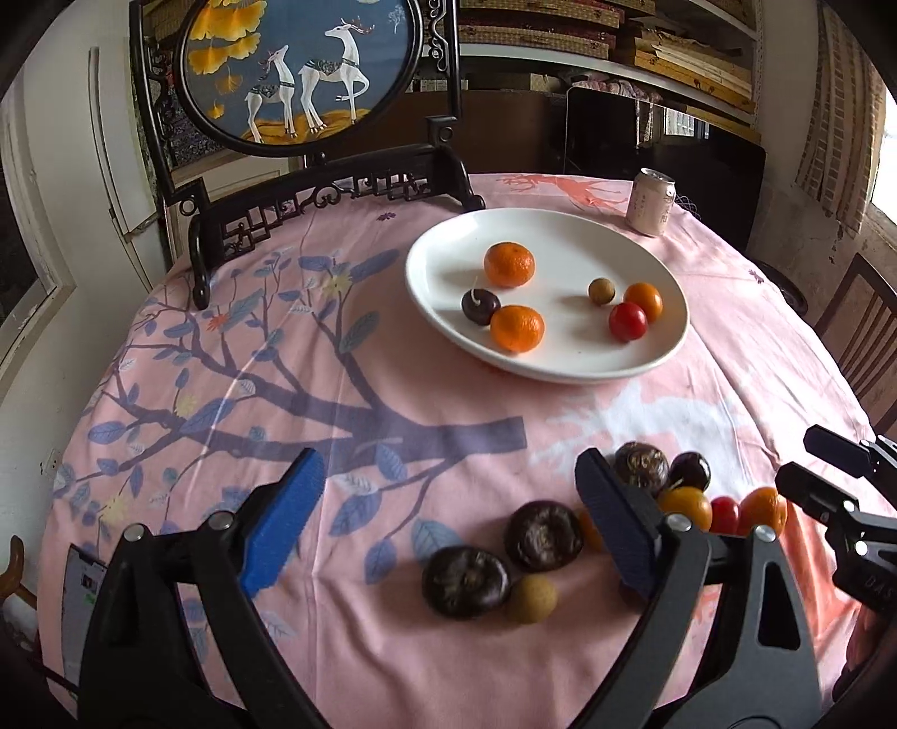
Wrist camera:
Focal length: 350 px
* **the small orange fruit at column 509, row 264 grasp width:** 4.5 centimetres
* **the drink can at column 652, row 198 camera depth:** 37.6 centimetres
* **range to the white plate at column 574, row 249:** 35.5 centimetres
